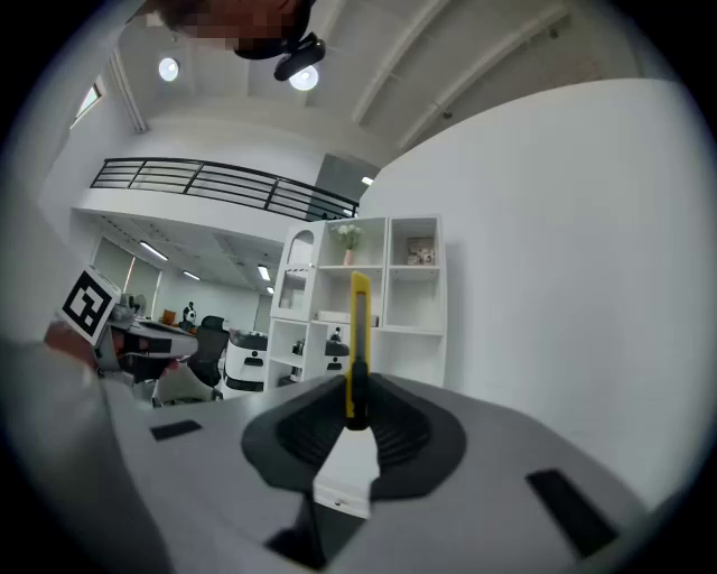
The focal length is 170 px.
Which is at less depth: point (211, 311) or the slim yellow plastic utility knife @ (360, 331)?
The slim yellow plastic utility knife @ (360, 331) is nearer.
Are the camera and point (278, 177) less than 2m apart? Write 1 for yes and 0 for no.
0
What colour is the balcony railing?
The balcony railing is black.
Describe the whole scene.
A black two-fingered gripper holds a slim yellow tool upright over a grey surface. Behind it are a white shelving unit with a vase of flowers and a plain white wall, with an office area and a dark chair to the left. Above the office area is a balcony with a black railing, under a high ceiling with round lights.
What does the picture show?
A fisheye view shows a black gripper holding a slim yellow object above a grey surface in a bright white room.
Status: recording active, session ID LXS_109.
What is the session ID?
The session ID is LXS_109.
